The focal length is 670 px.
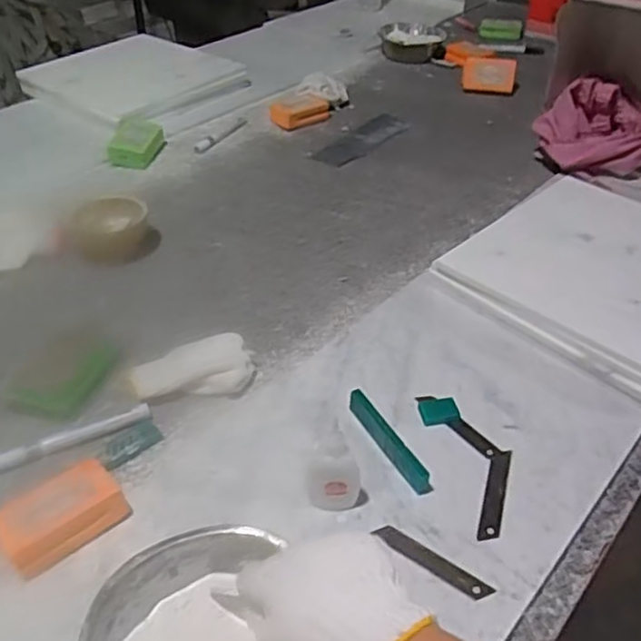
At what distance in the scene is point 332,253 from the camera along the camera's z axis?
0.865 meters

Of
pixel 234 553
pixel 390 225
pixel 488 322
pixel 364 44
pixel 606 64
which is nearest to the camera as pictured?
pixel 234 553

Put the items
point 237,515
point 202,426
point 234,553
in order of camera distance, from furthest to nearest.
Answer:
point 202,426 → point 237,515 → point 234,553

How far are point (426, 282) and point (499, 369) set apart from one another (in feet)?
0.506

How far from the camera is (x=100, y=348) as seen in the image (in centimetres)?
67.9

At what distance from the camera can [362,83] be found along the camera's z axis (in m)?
1.296

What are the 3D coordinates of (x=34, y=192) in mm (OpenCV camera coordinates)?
(-425, -190, 991)

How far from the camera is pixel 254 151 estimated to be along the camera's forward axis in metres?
1.075

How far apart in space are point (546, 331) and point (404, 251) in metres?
0.229

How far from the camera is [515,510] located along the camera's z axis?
564 mm

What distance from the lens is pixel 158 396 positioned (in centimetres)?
65.6

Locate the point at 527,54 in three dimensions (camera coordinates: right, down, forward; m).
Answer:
(0.443, -0.569, 1.428)

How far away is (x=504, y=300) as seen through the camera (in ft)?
2.493

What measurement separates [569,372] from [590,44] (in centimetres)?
62.2

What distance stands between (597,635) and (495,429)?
0.794 meters

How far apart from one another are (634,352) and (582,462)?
140 mm

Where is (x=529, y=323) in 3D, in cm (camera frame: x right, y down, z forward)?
(22.9, 0.3, 73.1)

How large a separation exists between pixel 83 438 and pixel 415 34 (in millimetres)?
1167

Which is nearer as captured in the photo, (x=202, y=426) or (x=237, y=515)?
(x=237, y=515)

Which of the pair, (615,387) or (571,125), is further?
(571,125)

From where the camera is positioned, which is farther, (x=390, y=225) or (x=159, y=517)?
(x=390, y=225)

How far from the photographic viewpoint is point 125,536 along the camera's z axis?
1.760 feet

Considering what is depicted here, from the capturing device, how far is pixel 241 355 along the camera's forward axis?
0.673 metres
